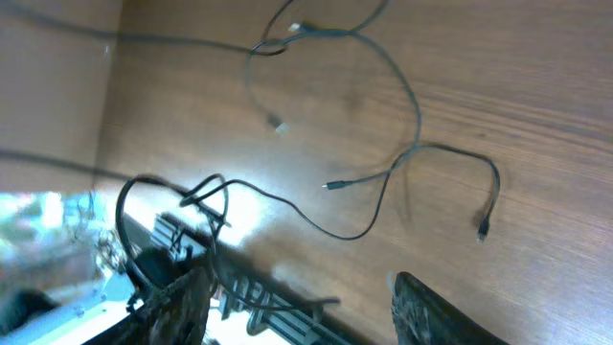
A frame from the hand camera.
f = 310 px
camera depth of the surface at (x=318, y=244): 0.479 metres
straight-line distance the surface at (x=272, y=197) to the surface at (x=469, y=129): 0.314 metres
the surface at (x=281, y=293) camera depth: 0.510 metres
depth order the surface at (x=161, y=226) vs the surface at (x=24, y=232) - farther: The surface at (x=24, y=232)
